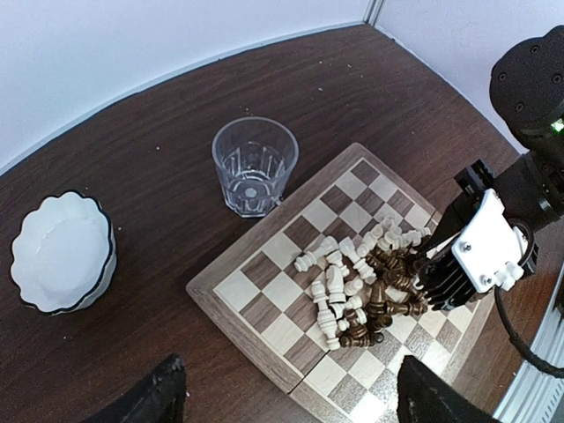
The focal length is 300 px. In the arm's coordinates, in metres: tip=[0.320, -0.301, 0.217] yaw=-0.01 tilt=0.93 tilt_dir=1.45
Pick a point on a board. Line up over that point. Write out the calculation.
Board: at (251, 291)
Going straight down, the gripper lands at: (263, 370)
Offset right in the picture ≈ -0.014 m
Offset up in the picture ≈ 0.076 m
Picture right, in the arm's axes = (cos(yaw), sin(yaw)) = (cos(-0.01), sin(-0.01)) = (1.000, -0.010)
Picture up, in the arm's axes = (-sin(yaw), cos(yaw)) = (0.010, 1.000)
Move = offset right × picture right + offset up × picture up = -0.014 × (1.000, -0.010) + 0.076 × (0.010, 1.000) = (-0.013, 0.076) m
Target = tip + move = (0.320, -0.301) + (-0.013, 0.076) = (0.307, -0.225) m
Length of the move = √((-0.013)² + 0.076²) = 0.077 m
Lined up already (within 0.02 m)? 0.077 ≥ 0.02, so no
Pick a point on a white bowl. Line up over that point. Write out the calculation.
White bowl: at (63, 248)
Going straight down, the gripper lands at: (263, 370)
Offset right in the picture ≈ -0.243 m
Offset up in the picture ≈ 0.104 m
Picture right, in the arm's axes = (cos(yaw), sin(yaw)) = (cos(-0.01), sin(-0.01)) = (1.000, -0.010)
Picture up, in the arm's axes = (-sin(yaw), cos(yaw)) = (0.010, 1.000)
Move = offset right × picture right + offset up × picture up = -0.243 × (1.000, -0.010) + 0.104 × (0.010, 1.000) = (-0.242, 0.106) m
Target = tip + move = (0.320, -0.301) + (-0.242, 0.106) = (0.078, -0.195) m
Length of the move = √((-0.242)² + 0.106²) = 0.264 m
Lined up already (within 0.02 m)? 0.264 ≥ 0.02, so no
